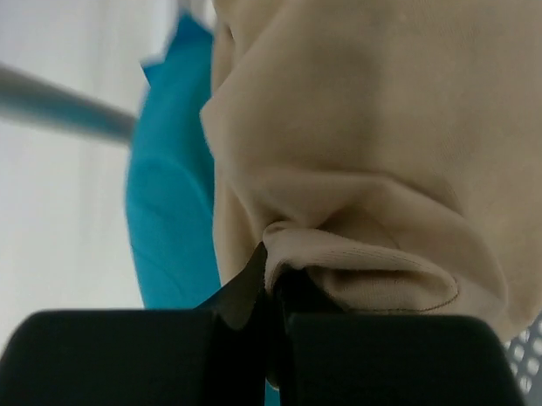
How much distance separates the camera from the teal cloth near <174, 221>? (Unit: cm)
Around 20.0 cm.
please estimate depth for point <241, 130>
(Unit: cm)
Roughly 14.0 cm.
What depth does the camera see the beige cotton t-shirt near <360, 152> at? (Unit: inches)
Estimated at 5.7 in.
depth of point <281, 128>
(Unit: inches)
About 5.6 in.
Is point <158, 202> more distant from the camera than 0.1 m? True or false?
true
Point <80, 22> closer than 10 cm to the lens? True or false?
false
